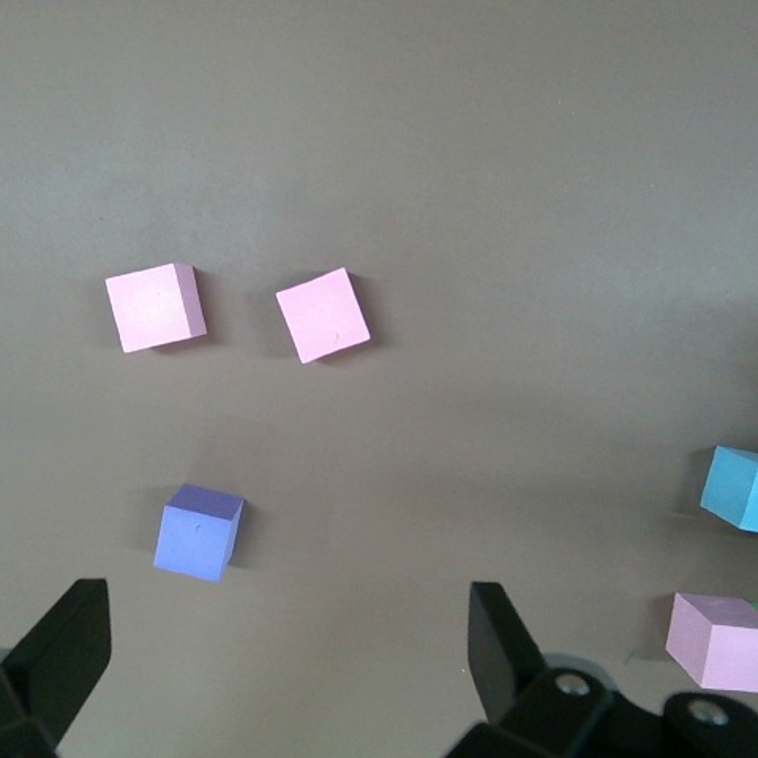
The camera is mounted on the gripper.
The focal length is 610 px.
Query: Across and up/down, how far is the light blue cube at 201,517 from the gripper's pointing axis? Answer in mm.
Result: 99 millimetres to the left and 84 millimetres down
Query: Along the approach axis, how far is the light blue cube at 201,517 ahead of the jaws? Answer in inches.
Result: 14.2 inches
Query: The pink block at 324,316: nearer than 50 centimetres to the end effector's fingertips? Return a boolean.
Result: True
